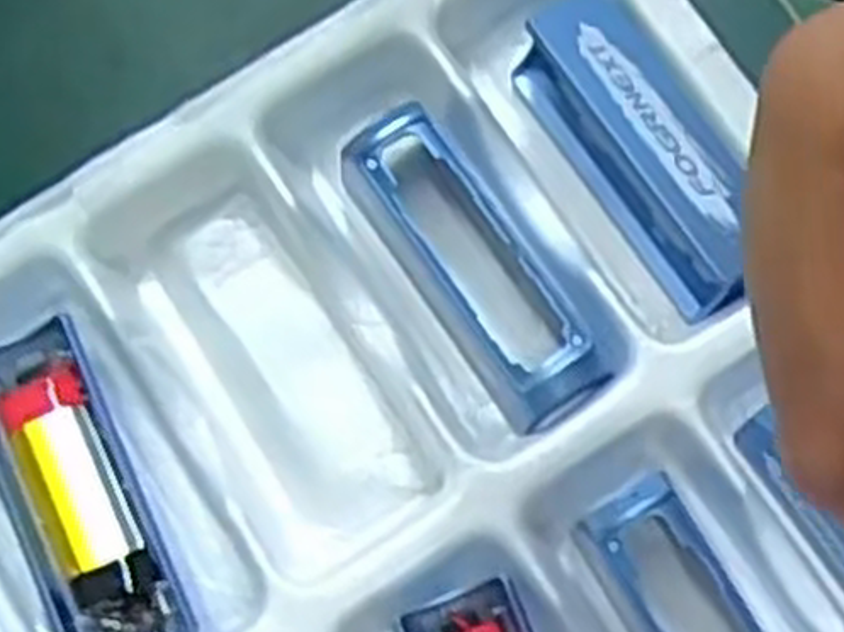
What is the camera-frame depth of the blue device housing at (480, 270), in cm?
30.7
